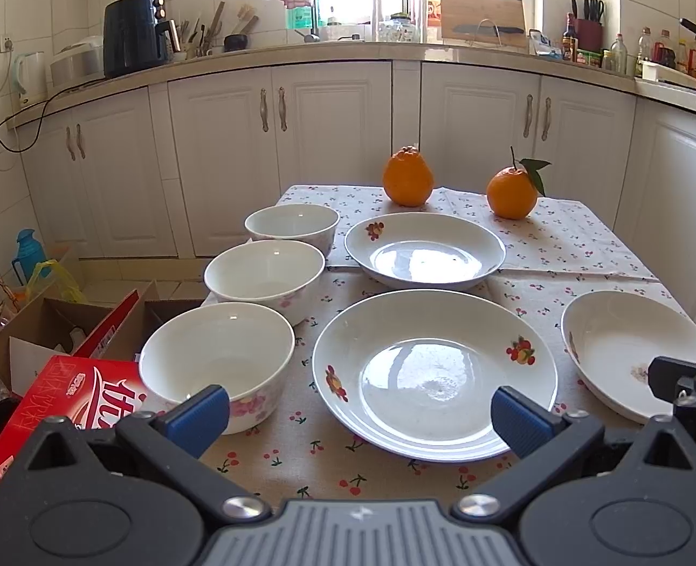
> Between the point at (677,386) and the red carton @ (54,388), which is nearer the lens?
Looks like the point at (677,386).
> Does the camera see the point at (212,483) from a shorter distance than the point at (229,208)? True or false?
True.
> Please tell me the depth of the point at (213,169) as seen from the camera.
52 inches or so.
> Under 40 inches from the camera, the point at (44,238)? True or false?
False.
